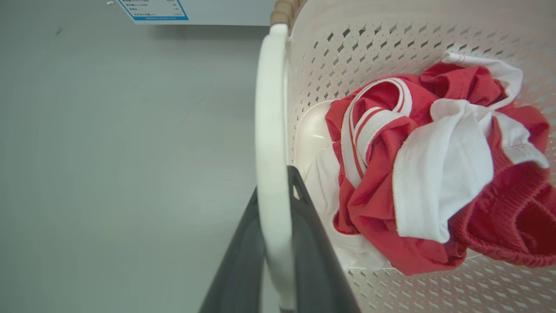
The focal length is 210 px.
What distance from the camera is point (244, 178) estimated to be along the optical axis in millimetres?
236

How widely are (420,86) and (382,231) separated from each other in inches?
5.19

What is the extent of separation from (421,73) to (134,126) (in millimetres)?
304

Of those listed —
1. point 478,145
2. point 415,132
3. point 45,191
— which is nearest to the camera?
point 478,145

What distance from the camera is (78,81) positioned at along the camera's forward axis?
238 mm

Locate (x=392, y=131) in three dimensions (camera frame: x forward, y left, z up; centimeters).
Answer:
(15.7, -8.5, 2.6)

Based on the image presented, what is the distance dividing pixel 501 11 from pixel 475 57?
42mm

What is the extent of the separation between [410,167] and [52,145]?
1.158ft

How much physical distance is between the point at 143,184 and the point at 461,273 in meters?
0.321

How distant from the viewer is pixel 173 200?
22.9cm

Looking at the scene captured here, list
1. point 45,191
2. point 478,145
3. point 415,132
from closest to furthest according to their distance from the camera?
point 478,145
point 415,132
point 45,191

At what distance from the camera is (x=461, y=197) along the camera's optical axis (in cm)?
12.7

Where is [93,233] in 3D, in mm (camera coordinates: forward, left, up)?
(216, 195, -70)

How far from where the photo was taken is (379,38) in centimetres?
16.1

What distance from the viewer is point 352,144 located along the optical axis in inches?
6.68

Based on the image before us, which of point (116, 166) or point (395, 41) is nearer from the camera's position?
point (395, 41)

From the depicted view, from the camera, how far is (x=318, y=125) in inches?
8.43

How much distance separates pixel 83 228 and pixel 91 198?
3.1cm

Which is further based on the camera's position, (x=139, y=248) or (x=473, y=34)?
(x=139, y=248)

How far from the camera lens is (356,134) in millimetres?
163

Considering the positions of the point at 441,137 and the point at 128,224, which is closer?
the point at 441,137

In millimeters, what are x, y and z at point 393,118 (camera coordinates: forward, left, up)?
(153, -85, 35)

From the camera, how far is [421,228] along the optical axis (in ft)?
0.433
